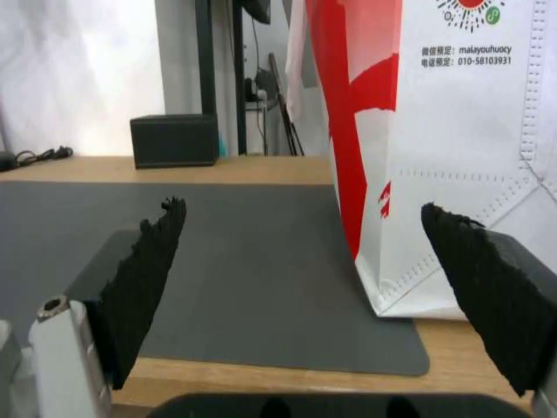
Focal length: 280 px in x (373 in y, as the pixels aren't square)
Need to know how much deeper the point at (x=220, y=213) is than the point at (x=345, y=75). Measure in centimeters. Digits only.

26.1

Need to know how much deeper the point at (x=247, y=237) is than the point at (x=323, y=343). Measure in centimeters. Digits only.

16.5

Need to know how much deeper the point at (x=367, y=350) is than the point at (x=501, y=284). Measure in centimeters. Digits only.

16.1

Distance, the point at (x=501, y=284) to the point at (x=323, y=343)? Measure in centimeters. Digits only.

18.5

The point at (x=444, y=25): less than 10 cm from camera?

No

